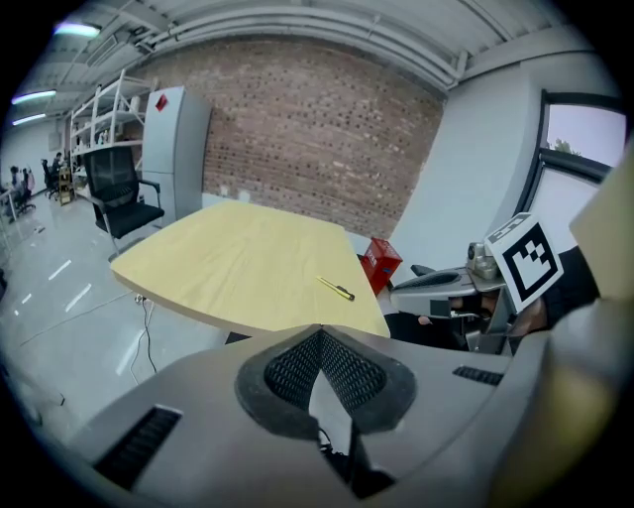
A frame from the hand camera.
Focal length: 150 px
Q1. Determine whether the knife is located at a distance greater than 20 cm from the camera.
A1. yes

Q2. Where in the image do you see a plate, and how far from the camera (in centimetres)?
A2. I can't answer that: there isn't a plate in the photo.

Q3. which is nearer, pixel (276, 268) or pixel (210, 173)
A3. pixel (276, 268)

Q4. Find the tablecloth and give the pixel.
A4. This photo doesn't show any tablecloth.

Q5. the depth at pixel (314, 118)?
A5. 123 cm

